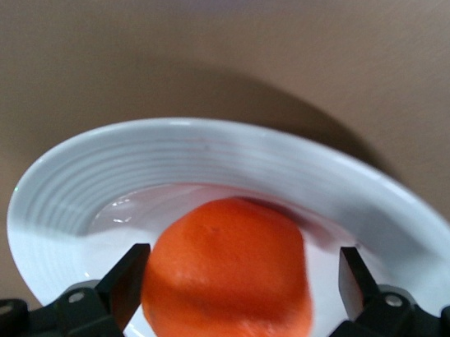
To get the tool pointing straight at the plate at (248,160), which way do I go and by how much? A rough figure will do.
0.00 m to the right / 0.06 m up

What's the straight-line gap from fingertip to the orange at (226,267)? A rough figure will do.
Approx. 0.05 m

